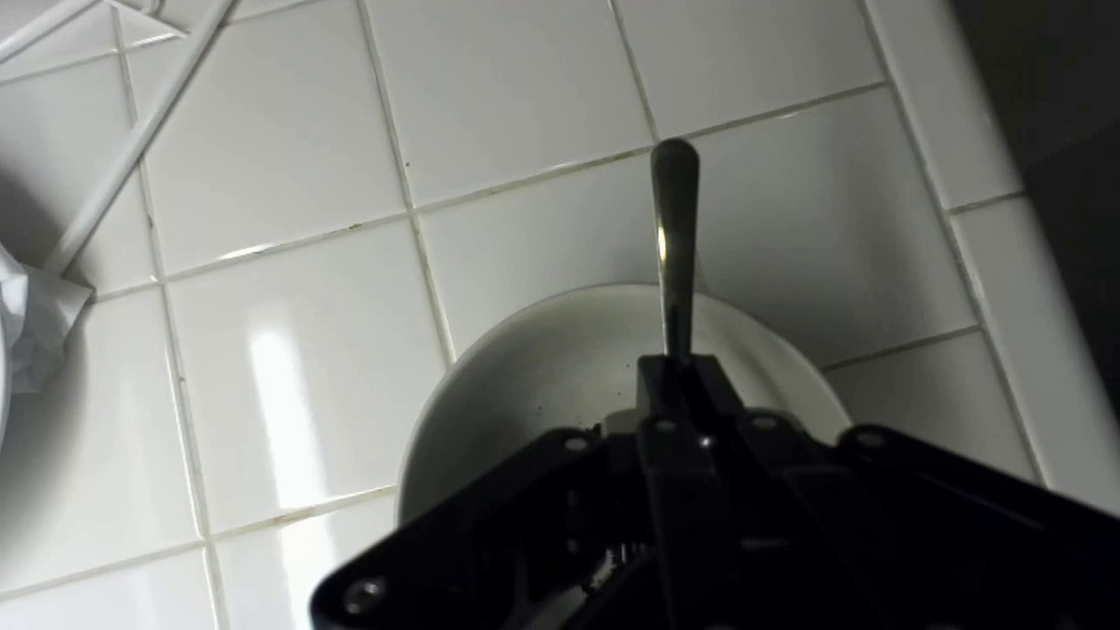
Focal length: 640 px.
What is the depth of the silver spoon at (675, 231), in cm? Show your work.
Real size ≈ 5.8 cm
Opposite edges: (675, 138), (675, 359)
Apparent size = 359 - 138 = 221 px
Distance from the camera = focal length · real size / apparent size = 640 · 5.8 / 221 = 16.8 cm
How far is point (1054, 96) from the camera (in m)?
1.019
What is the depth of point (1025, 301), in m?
0.259
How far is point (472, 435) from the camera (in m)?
0.228
